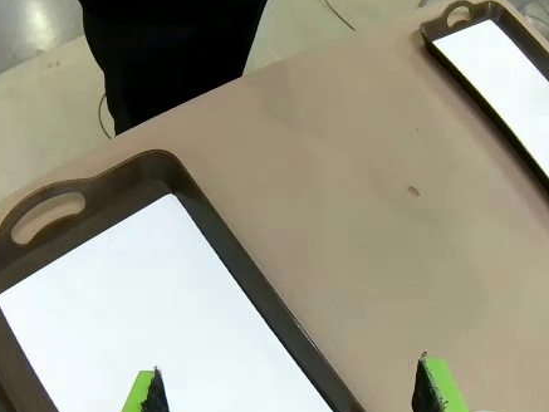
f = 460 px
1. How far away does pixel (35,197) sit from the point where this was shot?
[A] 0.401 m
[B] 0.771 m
[A]
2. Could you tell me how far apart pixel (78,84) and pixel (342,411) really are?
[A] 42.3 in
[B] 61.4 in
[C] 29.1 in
[B]
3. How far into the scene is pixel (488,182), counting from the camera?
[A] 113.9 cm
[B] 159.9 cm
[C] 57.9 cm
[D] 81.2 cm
[C]
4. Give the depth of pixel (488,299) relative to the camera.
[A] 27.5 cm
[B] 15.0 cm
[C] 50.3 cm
[C]
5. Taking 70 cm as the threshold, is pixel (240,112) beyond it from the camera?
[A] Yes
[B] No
[B]
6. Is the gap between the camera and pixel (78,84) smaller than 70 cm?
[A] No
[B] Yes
[A]
